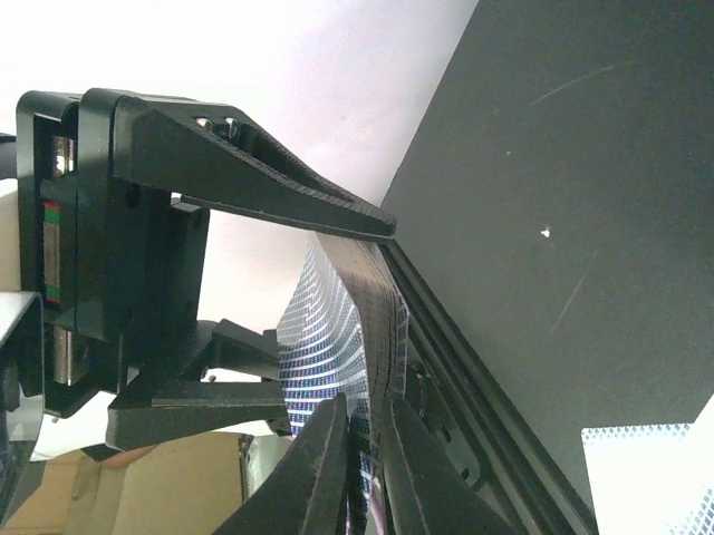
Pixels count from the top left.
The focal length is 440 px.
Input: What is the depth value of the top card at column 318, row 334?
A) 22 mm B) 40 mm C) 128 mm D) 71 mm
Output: C
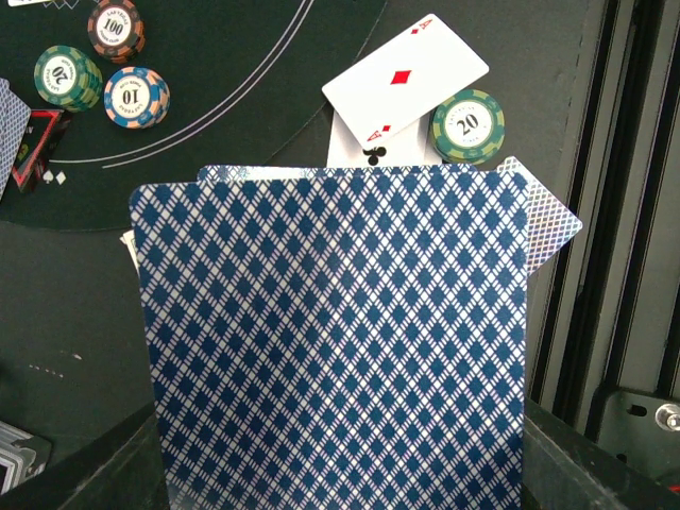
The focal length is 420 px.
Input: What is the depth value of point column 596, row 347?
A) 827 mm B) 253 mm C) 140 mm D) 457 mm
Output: B
